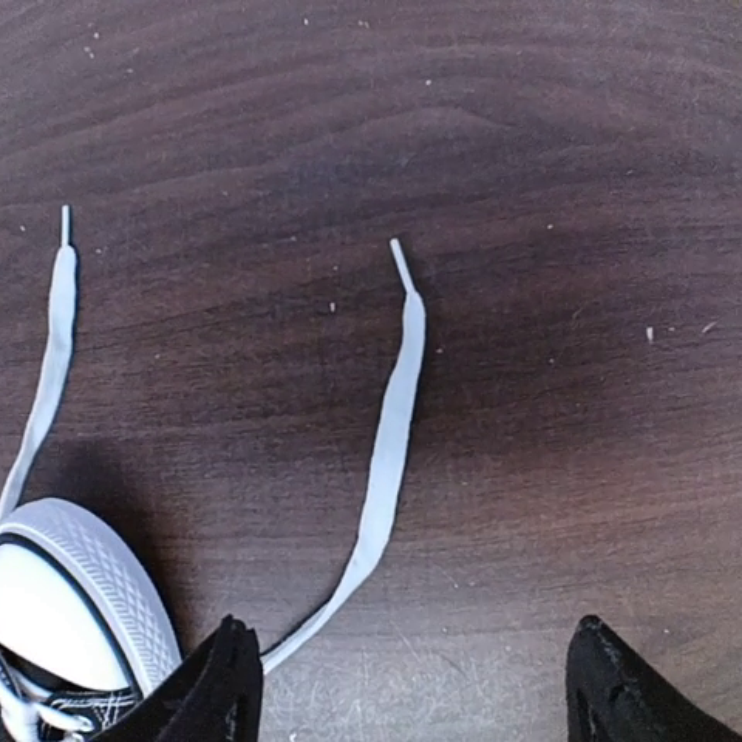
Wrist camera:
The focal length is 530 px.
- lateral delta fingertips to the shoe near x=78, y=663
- Around 109 mm to the left.
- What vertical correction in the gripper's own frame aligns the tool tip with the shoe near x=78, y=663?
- The gripper should go 55 mm down.
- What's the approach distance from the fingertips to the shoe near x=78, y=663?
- Around 18 mm forward.
